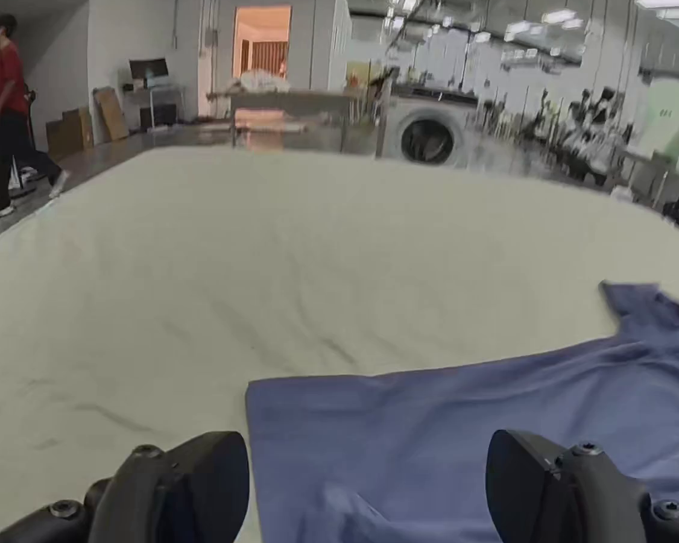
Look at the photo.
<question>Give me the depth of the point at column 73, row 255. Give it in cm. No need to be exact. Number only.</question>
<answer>43</answer>
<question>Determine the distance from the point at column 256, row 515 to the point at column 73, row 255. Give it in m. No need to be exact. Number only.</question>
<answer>0.47</answer>
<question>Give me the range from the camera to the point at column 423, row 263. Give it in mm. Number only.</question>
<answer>481</answer>
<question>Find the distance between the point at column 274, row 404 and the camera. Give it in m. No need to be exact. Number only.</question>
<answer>0.26</answer>
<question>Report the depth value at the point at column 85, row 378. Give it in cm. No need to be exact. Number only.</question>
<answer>25</answer>
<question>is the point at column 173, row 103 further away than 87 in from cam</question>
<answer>yes</answer>
